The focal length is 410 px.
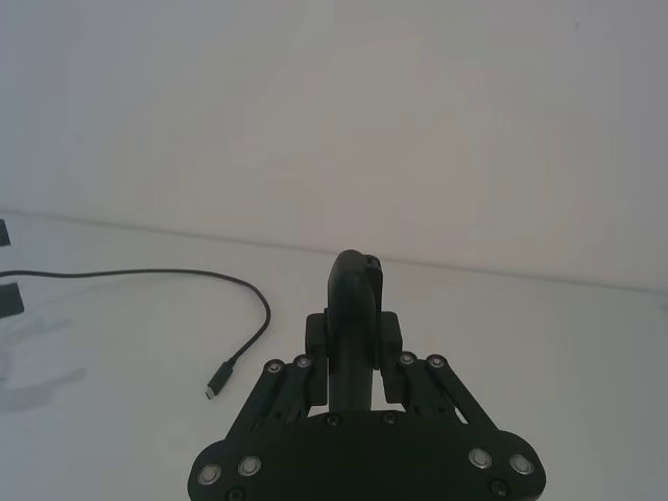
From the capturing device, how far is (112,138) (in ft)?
1.919

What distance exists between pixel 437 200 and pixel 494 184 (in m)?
0.071

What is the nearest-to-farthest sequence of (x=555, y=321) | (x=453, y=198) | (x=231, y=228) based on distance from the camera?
(x=555, y=321)
(x=453, y=198)
(x=231, y=228)

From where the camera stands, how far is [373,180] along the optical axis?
1.746ft

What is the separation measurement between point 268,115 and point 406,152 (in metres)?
0.181

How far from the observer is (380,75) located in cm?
47.1

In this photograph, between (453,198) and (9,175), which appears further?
(9,175)

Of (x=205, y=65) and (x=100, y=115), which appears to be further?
(x=100, y=115)

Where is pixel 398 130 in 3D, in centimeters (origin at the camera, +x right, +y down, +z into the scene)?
(7.5, -14.5, 49.7)

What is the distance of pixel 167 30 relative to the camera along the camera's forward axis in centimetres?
49.6

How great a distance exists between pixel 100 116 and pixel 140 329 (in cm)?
35.3

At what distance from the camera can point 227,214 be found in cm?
60.6

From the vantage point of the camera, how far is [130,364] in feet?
1.120

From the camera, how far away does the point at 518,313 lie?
42.5cm

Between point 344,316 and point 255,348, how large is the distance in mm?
227

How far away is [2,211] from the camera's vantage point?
68.4cm

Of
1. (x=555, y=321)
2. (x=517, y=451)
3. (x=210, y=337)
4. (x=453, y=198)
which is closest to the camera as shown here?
(x=517, y=451)

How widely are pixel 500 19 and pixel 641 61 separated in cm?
15.0

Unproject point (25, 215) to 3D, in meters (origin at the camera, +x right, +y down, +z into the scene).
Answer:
(-0.499, -0.056, 0.653)

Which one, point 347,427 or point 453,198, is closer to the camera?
point 347,427

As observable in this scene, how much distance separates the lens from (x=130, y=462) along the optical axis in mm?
261

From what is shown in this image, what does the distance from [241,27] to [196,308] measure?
1.075 feet

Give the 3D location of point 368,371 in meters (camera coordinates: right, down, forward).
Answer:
(0.013, 0.047, 0.161)
